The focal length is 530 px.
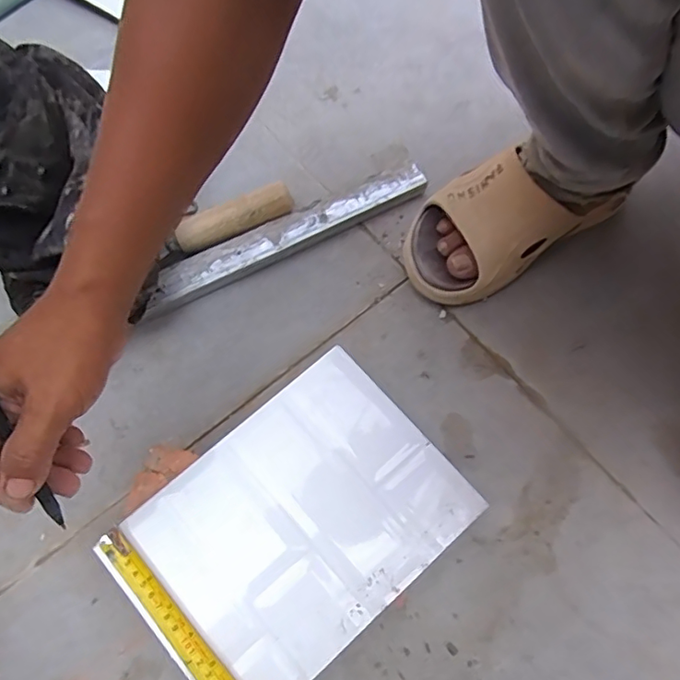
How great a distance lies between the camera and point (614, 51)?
30.8cm

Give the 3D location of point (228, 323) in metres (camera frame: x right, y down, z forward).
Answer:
(-0.113, -0.015, 0.533)

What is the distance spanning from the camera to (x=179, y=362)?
51.4 cm

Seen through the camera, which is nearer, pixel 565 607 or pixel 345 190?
pixel 565 607

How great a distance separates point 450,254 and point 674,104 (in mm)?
199

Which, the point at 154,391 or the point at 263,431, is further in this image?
the point at 154,391

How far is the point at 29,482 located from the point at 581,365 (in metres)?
0.476

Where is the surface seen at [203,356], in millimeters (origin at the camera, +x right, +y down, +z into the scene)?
(-135, 17, 519)

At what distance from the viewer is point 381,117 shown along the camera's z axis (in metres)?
0.634

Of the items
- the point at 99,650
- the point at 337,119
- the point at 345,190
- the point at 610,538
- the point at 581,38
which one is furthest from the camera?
the point at 337,119

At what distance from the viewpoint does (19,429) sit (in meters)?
0.278

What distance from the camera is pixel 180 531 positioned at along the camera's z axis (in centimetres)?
39.1

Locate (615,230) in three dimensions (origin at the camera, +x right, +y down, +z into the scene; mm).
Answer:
(285, -111, 576)

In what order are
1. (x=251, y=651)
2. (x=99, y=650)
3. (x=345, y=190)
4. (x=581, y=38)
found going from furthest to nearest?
(x=345, y=190) > (x=99, y=650) > (x=251, y=651) > (x=581, y=38)

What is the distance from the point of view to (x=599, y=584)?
1.447 ft

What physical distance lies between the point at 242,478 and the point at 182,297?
201mm

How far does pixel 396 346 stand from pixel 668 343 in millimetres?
269

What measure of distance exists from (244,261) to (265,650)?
0.348 meters

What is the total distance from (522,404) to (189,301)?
337 millimetres

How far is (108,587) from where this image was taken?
16.78 inches

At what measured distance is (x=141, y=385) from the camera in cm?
49.7

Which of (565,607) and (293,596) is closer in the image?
(293,596)

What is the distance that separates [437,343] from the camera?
1.722ft
